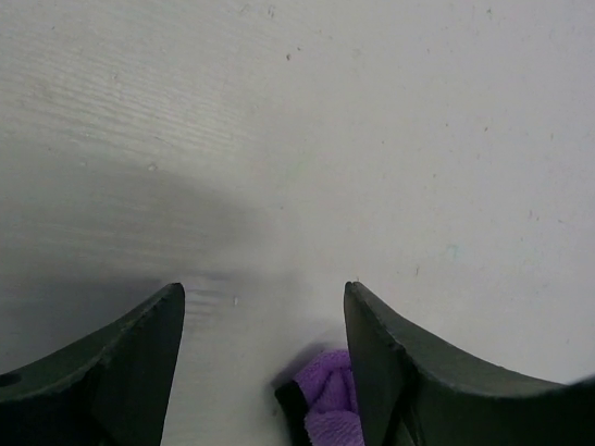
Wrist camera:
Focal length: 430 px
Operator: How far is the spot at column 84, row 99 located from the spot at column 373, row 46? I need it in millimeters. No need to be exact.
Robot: The distance is about 133 mm.
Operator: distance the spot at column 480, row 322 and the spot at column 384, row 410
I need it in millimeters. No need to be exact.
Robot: That's roughly 248 mm.
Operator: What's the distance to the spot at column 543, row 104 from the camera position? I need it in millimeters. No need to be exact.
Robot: Maybe 316 mm.
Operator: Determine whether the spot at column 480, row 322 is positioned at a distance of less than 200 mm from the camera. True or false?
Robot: False
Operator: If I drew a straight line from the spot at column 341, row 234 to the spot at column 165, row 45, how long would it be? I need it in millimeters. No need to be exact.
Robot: About 114 mm.
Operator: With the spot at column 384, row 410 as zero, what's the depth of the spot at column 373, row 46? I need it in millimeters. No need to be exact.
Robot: 106 mm behind.
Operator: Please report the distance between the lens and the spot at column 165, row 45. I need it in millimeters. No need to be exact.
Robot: The camera is 140 mm from the spot at column 165, row 45.
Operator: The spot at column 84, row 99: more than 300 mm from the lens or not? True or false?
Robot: False
